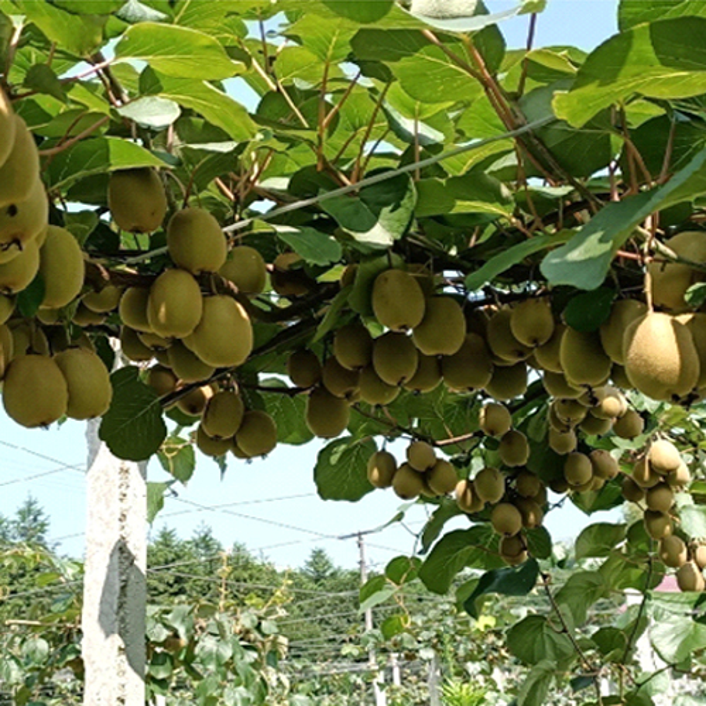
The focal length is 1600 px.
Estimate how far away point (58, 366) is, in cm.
139.8
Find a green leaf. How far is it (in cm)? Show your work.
Location: (177, 51)
Edge pixels: (120, 38), (242, 68)
Span in pixels = sqrt((242 - 120)^2 + (68 - 38)^2) = 126 px
True span: about 10.6 cm
Depth = focal length * true span / span in pixels = 1600 * 10.6 / 126 = 134.6 cm
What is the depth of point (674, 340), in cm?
133.3
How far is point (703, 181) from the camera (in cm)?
124.0
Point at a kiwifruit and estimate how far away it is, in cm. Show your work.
Location: (661, 356)
Edge pixels: (645, 315), (677, 397)
Span in pixels = sqrt((677 - 645)^2 + (397 - 315)^2) = 88 px
True span: about 7.3 cm
Depth = focal length * true span / span in pixels = 1600 * 7.3 / 88 = 132.7 cm
